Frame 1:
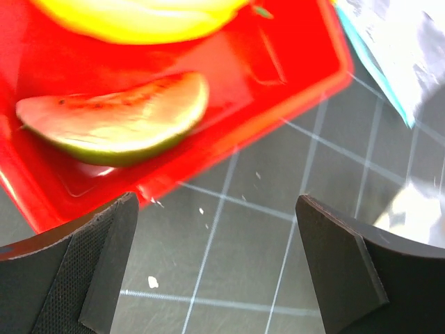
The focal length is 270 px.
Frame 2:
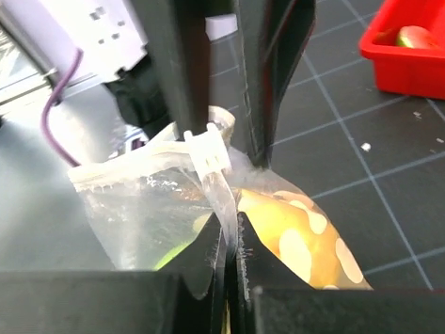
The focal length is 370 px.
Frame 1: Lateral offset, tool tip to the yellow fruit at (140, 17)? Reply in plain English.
Laterally, the yellow fruit at (140, 17) lies away from the gripper tips by 5.4 centimetres to the left.
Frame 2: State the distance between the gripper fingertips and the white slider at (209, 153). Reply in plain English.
The white slider at (209, 153) is located 3.0 centimetres from the end effector's fingertips.
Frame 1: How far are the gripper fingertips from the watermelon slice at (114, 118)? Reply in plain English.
The separation between the fingertips and the watermelon slice at (114, 118) measures 11.4 centimetres.
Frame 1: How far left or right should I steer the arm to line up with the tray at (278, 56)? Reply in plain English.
I need to move sideways to line up with the tray at (278, 56), and the move is 6.8 centimetres to the right.
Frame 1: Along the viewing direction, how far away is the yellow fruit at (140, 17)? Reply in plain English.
The yellow fruit at (140, 17) is at a depth of 18.9 centimetres.
